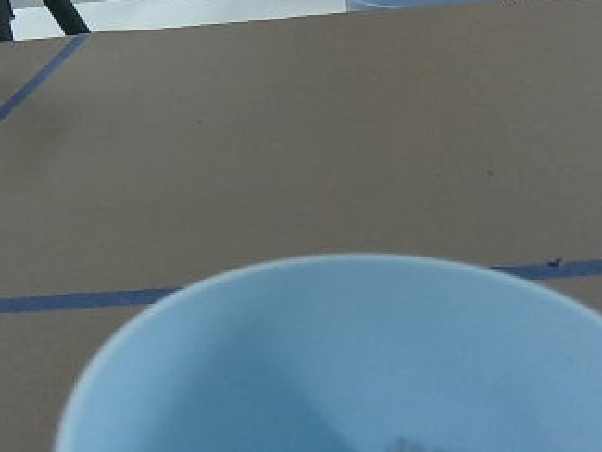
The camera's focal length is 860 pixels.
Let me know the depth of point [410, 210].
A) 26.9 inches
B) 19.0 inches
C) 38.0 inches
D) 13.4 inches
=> D
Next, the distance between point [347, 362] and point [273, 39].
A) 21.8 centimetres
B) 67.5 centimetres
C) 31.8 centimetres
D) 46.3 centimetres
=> D
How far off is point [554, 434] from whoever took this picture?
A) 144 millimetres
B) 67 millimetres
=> A
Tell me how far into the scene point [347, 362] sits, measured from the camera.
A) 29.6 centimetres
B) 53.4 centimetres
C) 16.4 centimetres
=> C
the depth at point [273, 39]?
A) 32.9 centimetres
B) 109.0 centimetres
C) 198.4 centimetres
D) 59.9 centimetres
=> D
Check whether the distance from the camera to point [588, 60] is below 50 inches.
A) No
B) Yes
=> B
